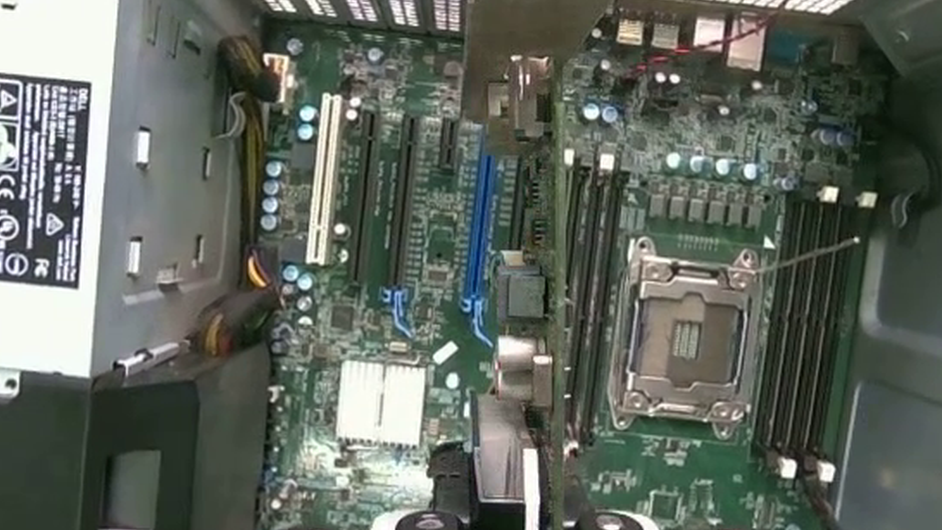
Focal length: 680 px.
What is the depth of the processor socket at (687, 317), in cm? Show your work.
Real size ≈ 8.3 cm
Opposite edges: (677, 419), (693, 263)
Apparent size = √((693 - 677)² + (419 - 263)²) = 157 px
Depth = focal length × real size / apparent size = 680 × 8.3 / 157 = 35.9 cm
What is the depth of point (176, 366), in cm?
25.8
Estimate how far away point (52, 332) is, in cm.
21.3
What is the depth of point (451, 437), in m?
0.363
